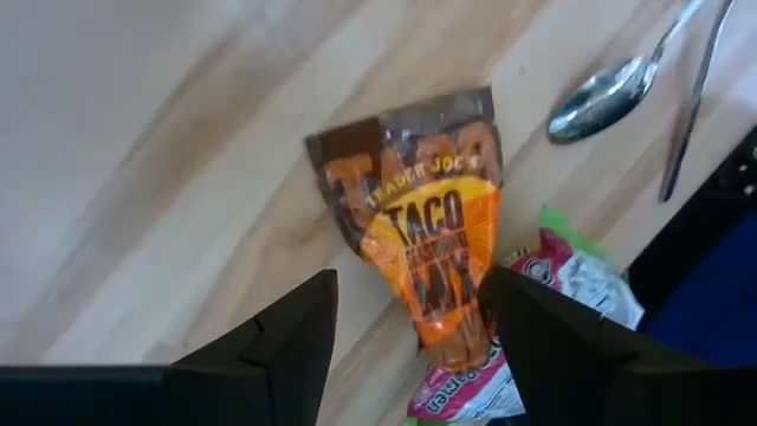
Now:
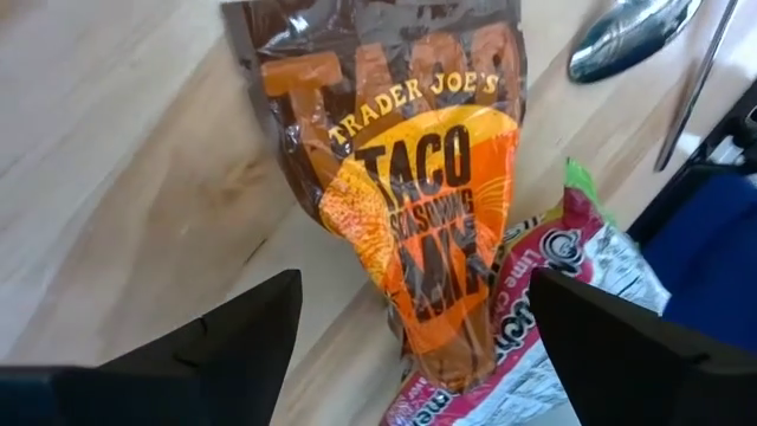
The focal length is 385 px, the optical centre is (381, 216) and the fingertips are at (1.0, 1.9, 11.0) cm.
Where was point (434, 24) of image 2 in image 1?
[431, 130]
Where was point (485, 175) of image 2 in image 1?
[474, 222]
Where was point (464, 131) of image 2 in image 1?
[457, 194]
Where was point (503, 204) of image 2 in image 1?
[488, 241]
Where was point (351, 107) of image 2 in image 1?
[379, 183]
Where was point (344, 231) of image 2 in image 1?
[375, 261]
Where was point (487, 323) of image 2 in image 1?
[479, 326]
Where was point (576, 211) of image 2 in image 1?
[548, 245]
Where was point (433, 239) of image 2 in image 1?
[436, 265]
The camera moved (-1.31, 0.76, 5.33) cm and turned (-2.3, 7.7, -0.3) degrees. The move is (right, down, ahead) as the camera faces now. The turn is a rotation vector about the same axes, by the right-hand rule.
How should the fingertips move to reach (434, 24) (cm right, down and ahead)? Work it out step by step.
In image 1: (431, 130)
Lens distortion: small
Without the rotation = (431, 130) rotated by (2.3, -7.7, 0.3) degrees = (380, 115)
Shift in y = 115 - 24 = 91 px
Pixels from centre = 115 - 216 = -101 px
Depth = (focal length * move down - pixels from centre * move ahead) / shift = (385 * 0.76 - (-101) * 5.33) / 91 = (292.6 - (-538.33)) / 91 = 830.93 / 91 = 9.1 cm
Right of the camera = (x - centre x) * depth / focal length = (434 - 381) * 9.1 / 385 = 1.3 cm
Down from the camera = (y - centre y) * depth / focal length = (24 - 216) * 9.1 / 385 = -4.5 cm
From the fingertips = (right, down, depth) - fingertips = (1.3, -4.5, 9.1) - (1.0, 1.9, 11.0) = (0.3, -6.4, -1.9) cm
Between the fingers? no
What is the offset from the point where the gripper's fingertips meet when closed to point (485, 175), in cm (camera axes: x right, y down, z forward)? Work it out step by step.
In image 1: (474, 222)
Lens distortion: small
Without the rotation = (474, 222) rotated by (2.3, -7.7, 0.3) degrees = (421, 207)
Shift in x = 421 - 485 = -64 px
Pixels from centre = 421 - 381 = 40 px
Depth = (focal length * move right - pixels from centre * move ahead) / shift = (385 * (-1.31) - 40 * 5.33) / (-64) = (-504.35 - 213.2) / (-64) = -717.55 / (-64) = 11.2 cm
Right of the camera = (x - centre x) * depth / focal length = (485 - 381) * 11.2 / 385 = 3.0 cm
Down from the camera = (y - centre y) * depth / focal length = (175 - 216) * 11.2 / 385 = -1.2 cm
From the fingertips = (right, down, depth) - fingertips = (3.0, -1.2, 11.2) - (1.0, 1.9, 11.0) = (2.0, -3.1, 0.2) cm
Between the fingers? no
